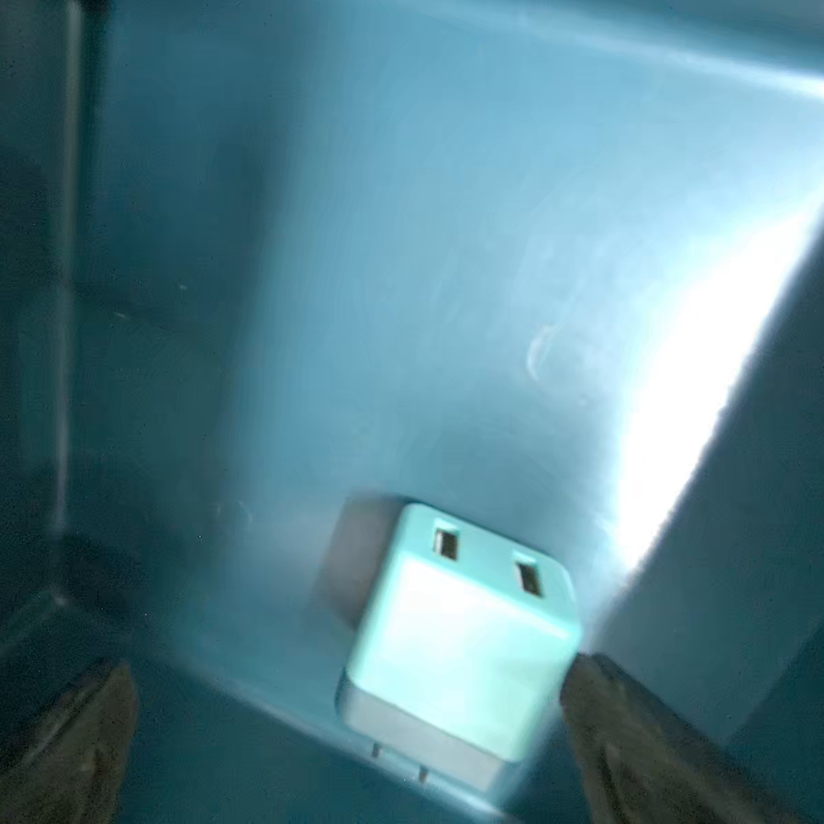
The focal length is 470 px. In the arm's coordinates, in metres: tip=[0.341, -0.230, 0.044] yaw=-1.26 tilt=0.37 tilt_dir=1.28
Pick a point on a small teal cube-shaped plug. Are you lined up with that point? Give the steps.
Small teal cube-shaped plug: at (462, 634)
Going straight down, the gripper lands at: (354, 660)
Offset right in the image: about 0.021 m
Offset up in the image: about 0.010 m
Image right, in the arm's axes = (cos(yaw), sin(yaw)) = (cos(-1.26), sin(-1.26)) = (0.306, -0.952)
Image up, in the arm's axes = (-sin(yaw), cos(yaw)) = (0.952, 0.306)
Move = offset right * image right + offset up * image up = 0.021 * (0.306, -0.952) + 0.010 * (0.952, 0.306) = (0.016, -0.017) m
New position = tip + move = (0.341, -0.230) + (0.016, -0.017) = (0.357, -0.247) m
Length of the move = sqrt(0.016^2 + (-0.017)^2) = 0.023 m
Lined up (within 0.02 m)? 0.023 >= 0.02, so no
